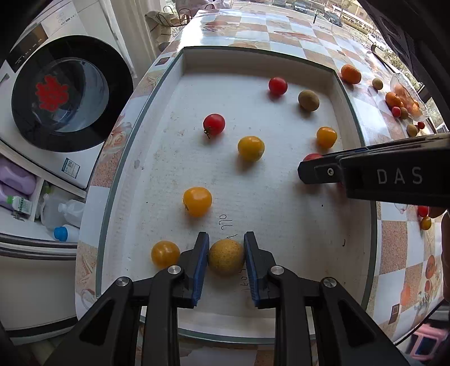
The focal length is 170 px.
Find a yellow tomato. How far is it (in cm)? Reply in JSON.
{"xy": [197, 198], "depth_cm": 12.2}
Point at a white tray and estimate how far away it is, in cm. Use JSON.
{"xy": [303, 224], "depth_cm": 13.2}
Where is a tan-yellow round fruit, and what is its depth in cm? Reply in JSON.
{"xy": [225, 256], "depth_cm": 10.2}
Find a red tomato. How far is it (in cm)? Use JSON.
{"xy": [277, 84], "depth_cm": 16.0}
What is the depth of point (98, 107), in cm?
44.4
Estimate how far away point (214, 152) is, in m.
0.150
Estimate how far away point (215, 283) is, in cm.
11.9
